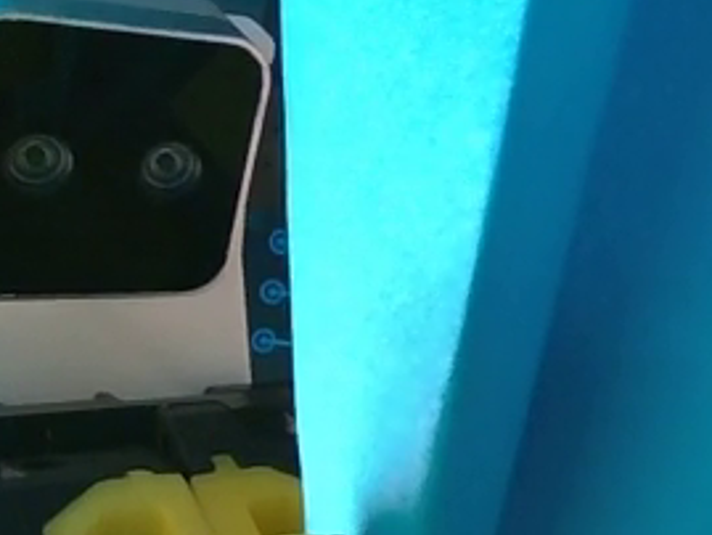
Report the depth value at pixel 41,523. 5.4 inches
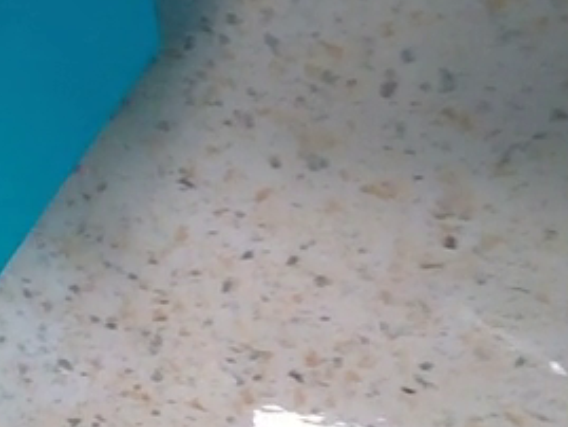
Report the depth value at pixel 271,30. 6.0 inches
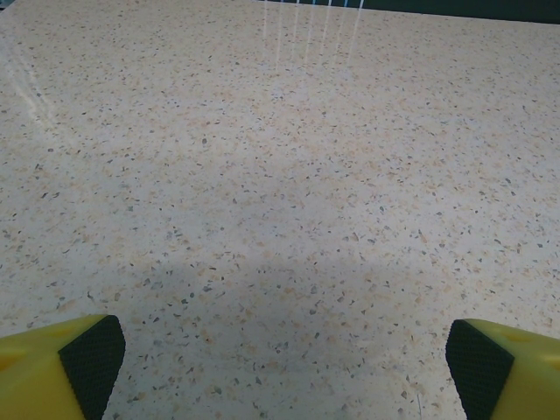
Report the depth value at pixel 471,383. 3.3 inches
